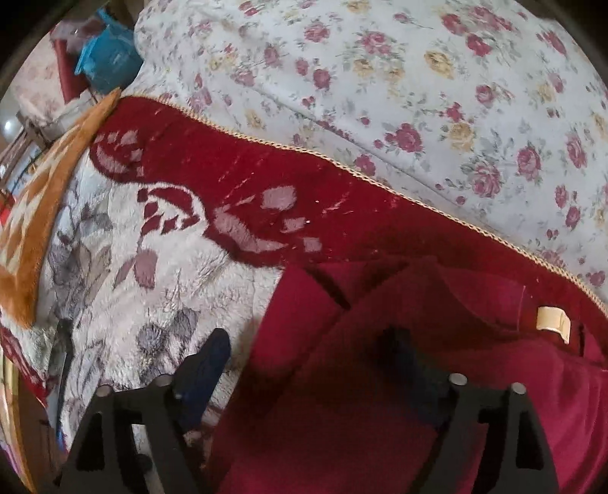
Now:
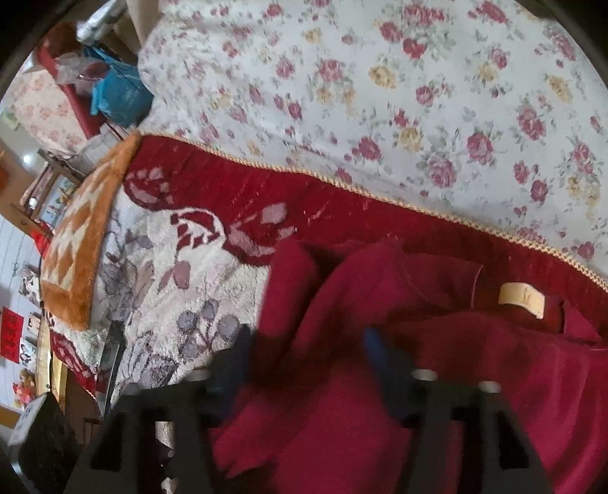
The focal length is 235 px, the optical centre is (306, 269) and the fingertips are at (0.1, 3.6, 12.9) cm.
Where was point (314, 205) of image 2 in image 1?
[330, 194]
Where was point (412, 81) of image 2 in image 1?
[473, 77]
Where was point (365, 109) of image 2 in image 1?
[413, 92]
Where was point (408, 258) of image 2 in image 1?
[446, 271]
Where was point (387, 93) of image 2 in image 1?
[442, 82]
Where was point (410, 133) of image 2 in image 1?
[462, 130]
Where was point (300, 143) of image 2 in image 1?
[319, 118]
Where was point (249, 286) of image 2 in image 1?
[244, 294]
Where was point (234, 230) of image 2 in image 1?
[221, 214]
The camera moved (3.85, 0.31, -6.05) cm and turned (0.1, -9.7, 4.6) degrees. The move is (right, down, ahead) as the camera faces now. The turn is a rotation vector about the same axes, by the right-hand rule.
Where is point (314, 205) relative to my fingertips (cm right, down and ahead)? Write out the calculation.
In image 1: (330, 194)
Lens distortion: small
Without the rotation = (330, 194) rotated by (-0.1, 9.7, -4.6) degrees = (365, 189)
Disparity in x = 365 - 314 = 51 px
Pixels from centre = 365 - 306 = 59 px
Depth = (focal length × move right - pixels from centre × move ahead) / disparity = (235 × 3.85 - 59 × (-6.05)) / 51 = (904.75 - (-356.95)) / 51 = 1261.7 / 51 = 24.7 cm
Right of the camera ≈ 0.9 cm
Down from the camera ≈ -7.0 cm
Offset = (right, down, depth) - fingertips = (0.9, -7.0, 24.7) - (0.1, 3.6, 12.9) = (0.8, -10.6, 11.8) cm
Would closing now pinch that exact spot? no
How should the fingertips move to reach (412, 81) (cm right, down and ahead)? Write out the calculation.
In image 1: (473, 77)
Lens distortion: too large to triangulate
Estimated depth ≈ 13.5 cm
Right of the camera ≈ 9.0 cm
Down from the camera ≈ -15.9 cm
Offset = (right, down, depth) - fingertips = (9.0, -15.9, 13.5) - (0.1, 3.6, 12.9) = (8.9, -19.5, 0.6) cm
Would closing now pinch that exact spot? no
